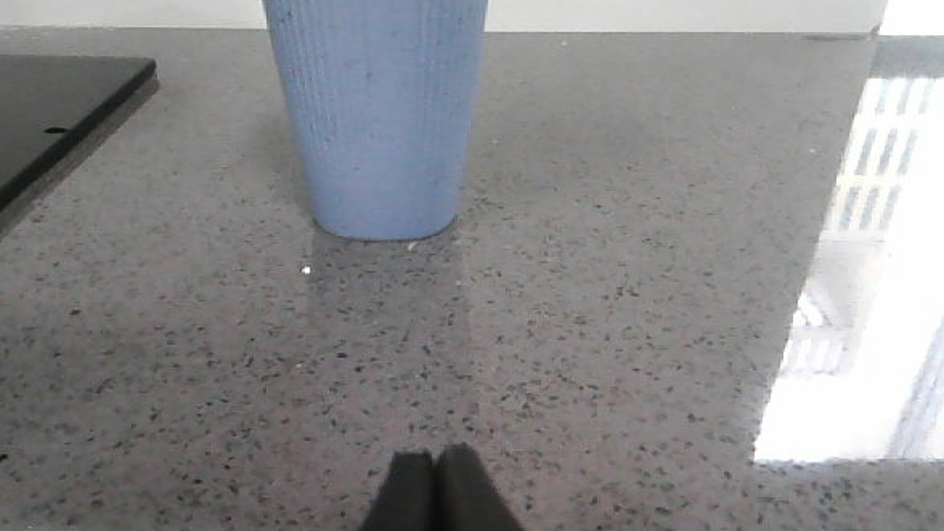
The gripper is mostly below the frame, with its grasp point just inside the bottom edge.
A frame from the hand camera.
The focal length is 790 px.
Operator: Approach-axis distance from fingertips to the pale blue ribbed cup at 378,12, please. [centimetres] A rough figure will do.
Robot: approximately 15 cm
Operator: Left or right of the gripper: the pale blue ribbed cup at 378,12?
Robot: left
